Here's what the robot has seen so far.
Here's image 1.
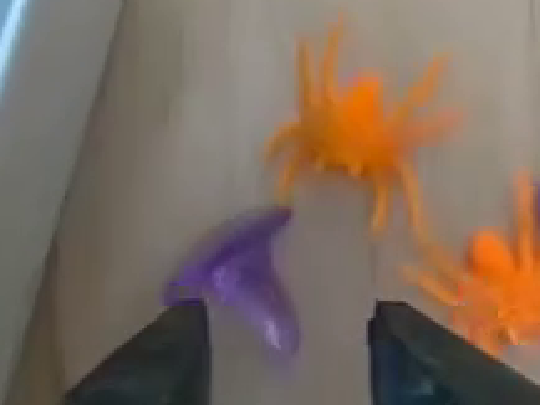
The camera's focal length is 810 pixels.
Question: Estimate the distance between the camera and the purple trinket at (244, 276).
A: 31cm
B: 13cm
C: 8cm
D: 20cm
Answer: B

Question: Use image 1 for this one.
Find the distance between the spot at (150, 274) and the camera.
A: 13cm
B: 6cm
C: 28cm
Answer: A

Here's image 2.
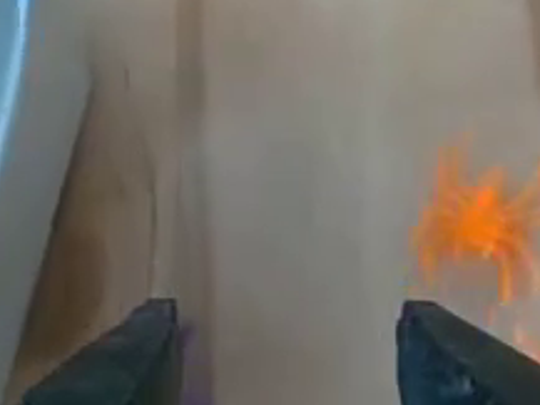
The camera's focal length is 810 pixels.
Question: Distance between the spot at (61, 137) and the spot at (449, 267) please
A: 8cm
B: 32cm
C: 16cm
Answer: A

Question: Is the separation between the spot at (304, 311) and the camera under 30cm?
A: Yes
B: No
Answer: A

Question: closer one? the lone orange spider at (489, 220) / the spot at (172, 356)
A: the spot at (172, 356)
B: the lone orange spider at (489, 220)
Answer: A

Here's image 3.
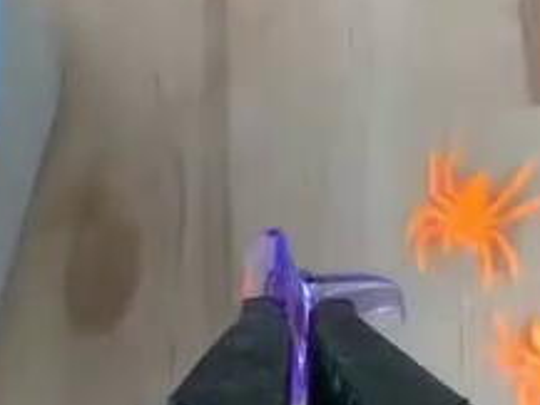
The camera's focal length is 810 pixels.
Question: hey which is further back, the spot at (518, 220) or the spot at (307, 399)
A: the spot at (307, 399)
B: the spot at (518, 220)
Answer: B

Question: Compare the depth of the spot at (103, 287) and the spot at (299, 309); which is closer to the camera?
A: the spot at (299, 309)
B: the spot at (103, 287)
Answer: A

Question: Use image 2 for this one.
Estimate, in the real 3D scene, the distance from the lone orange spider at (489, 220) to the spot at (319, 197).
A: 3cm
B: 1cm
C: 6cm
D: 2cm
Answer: A

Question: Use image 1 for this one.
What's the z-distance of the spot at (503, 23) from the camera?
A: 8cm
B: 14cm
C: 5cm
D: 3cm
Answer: B

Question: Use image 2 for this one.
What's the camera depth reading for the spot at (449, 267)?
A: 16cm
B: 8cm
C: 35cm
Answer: A

